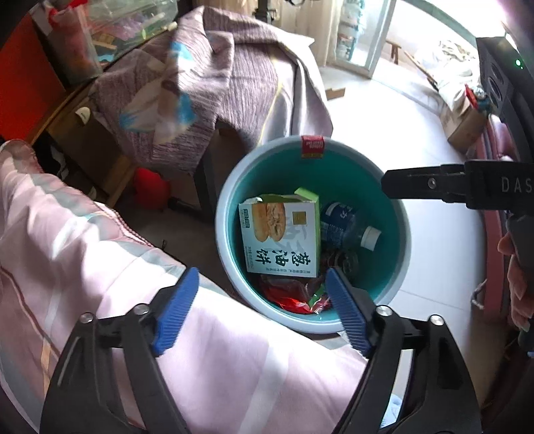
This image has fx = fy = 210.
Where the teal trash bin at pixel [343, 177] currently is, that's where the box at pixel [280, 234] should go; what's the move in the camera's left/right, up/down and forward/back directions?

9.9 cm to the right / 7.9 cm up / 4.1 cm forward

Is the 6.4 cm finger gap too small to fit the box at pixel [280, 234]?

yes

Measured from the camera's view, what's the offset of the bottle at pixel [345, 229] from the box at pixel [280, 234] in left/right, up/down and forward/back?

9.0 cm to the right / 0.3 cm up / 1.7 cm forward

